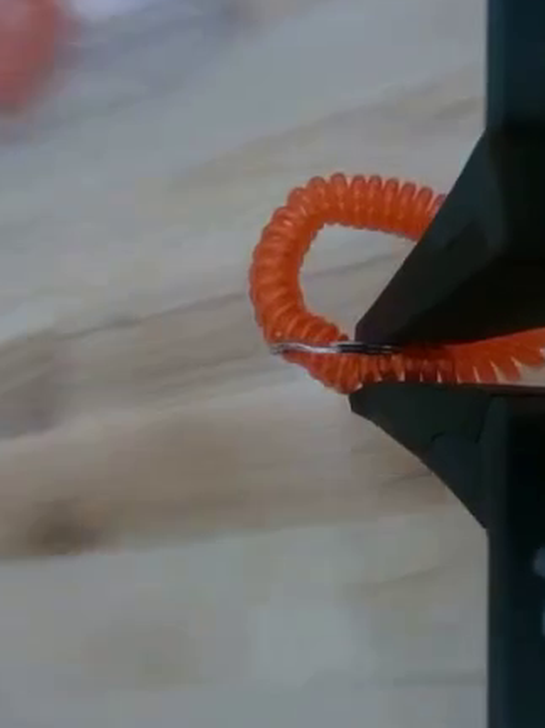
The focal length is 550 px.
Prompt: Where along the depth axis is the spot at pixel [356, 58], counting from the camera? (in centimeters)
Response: 18.6

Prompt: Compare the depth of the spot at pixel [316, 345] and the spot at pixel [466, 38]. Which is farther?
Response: spot at pixel [466, 38]

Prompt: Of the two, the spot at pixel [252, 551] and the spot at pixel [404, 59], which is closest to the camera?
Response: spot at pixel [252, 551]

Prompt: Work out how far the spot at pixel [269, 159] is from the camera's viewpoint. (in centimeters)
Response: 18.7

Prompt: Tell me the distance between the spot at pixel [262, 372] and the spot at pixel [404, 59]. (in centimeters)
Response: 10.9

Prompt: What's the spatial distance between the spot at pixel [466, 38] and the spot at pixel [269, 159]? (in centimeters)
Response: 7.0

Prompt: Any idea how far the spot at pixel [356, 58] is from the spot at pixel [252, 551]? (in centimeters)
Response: 15.9

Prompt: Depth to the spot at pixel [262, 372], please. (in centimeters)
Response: 16.8

